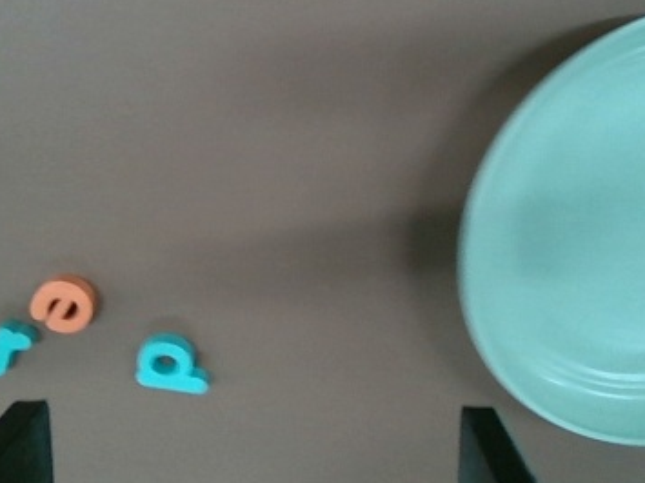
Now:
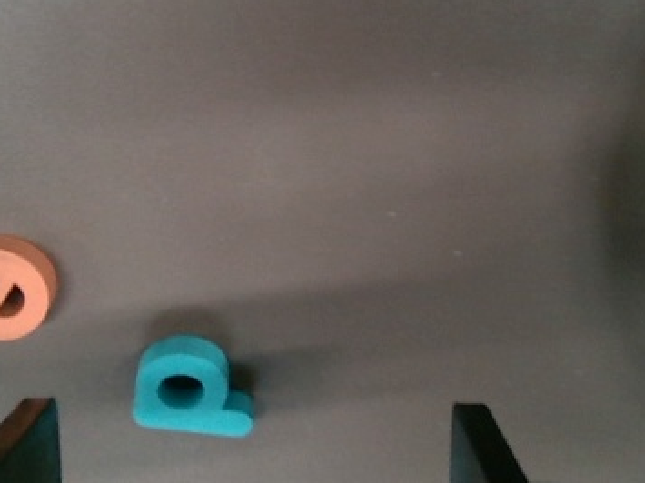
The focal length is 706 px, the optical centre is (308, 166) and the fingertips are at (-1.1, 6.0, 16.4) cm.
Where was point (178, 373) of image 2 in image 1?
[164, 354]
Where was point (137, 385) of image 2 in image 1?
[139, 360]
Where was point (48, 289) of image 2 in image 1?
[91, 304]
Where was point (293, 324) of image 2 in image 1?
[230, 326]
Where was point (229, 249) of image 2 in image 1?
[193, 282]
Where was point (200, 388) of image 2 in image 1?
[175, 363]
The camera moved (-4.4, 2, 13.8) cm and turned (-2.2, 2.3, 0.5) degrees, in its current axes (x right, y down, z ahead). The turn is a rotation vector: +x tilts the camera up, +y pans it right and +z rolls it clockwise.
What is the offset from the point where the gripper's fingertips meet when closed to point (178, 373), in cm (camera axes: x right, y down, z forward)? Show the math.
Same point in image 1: (164, 354)
Lens distortion: small
With the camera's turn undone = (164, 354) rotated by (2.2, -2.3, -0.5) degrees = (137, 328)
Shift in y = 328 - 373 = -45 px
Pixels from centre = 328 - 166 = 162 px
Depth = (focal length × move down - pixels from centre × move ahead) / shift = (706 × 2 - 162 × 13.8) / (-45) = (1412 - 2235.6) / (-45) = -823.6 / (-45) = 18.3 cm
Right of the camera = (x - centre x) × depth / focal length = (178 - 308) × 18.3 / 706 = -3.4 cm
Down from the camera = (y - centre y) × depth / focal length = (373 - 166) × 18.3 / 706 = 5.4 cm
Offset = (right, down, depth) - fingertips = (-3.4, 5.4, 18.3) - (-1.1, 6.0, 16.4) = (-2.3, -0.6, 1.9) cm
Is that point where the fingertips would close? no
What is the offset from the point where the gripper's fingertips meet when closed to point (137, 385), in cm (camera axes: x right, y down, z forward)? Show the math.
Same point in image 1: (139, 360)
Lens distortion: small
With the camera's turn undone = (139, 360) rotated by (2.2, -2.3, -0.5) degrees = (112, 335)
Shift in y = 335 - 385 = -50 px
Pixels from centre = 335 - 166 = 169 px
Depth = (focal length × move down - pixels from centre × move ahead) / shift = (706 × 2 - 169 × 13.8) / (-50) = (1412 - 2332.2) / (-50) = -920.2 / (-50) = 18.4 cm
Right of the camera = (x - centre x) × depth / focal length = (137 - 308) × 18.4 / 706 = -4.5 cm
Down from the camera = (y - centre y) × depth / focal length = (385 - 166) × 18.4 / 706 = 5.7 cm
Offset = (right, down, depth) - fingertips = (-4.5, 5.7, 18.4) - (-1.1, 6.0, 16.4) = (-3.4, -0.3, 2.0) cm
Is that point where the fingertips would close? no
